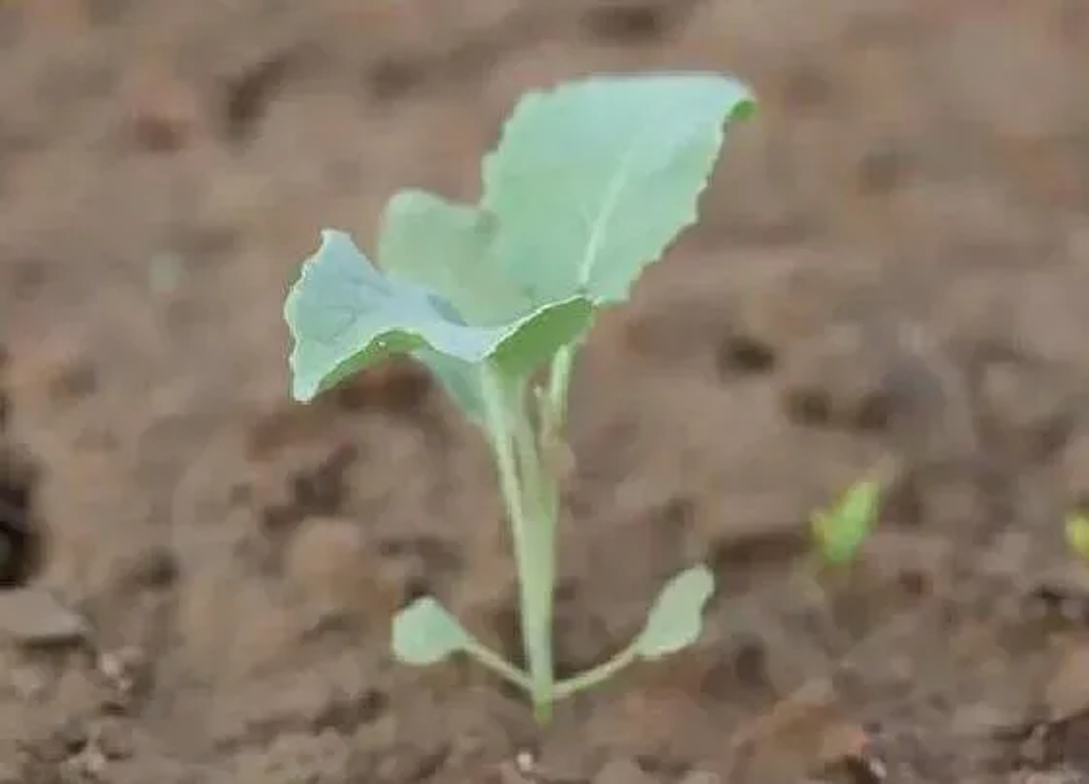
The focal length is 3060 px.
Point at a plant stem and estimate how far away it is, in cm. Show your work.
Pixel: (527, 526)
Endpoints: (496, 370), (547, 720)
Size in pixels = √((547 - 496)² + (720 - 370)²) = 354 px
Real size ≈ 5.2 cm
Depth = focal length · real size / size in pixels = 3060 · 5.2 / 354 = 44.9 cm
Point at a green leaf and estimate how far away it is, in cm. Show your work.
Pixel: (401, 323)
Endpoints: (284, 312), (580, 331)
Size in pixels = √((580 - 284)² + (331 - 312)²) = 297 px
Real size ≈ 3.9 cm
Depth = focal length · real size / size in pixels = 3060 · 3.9 / 297 = 40.2 cm
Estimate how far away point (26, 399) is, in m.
0.502
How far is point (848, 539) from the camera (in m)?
0.472
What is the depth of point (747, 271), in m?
0.530
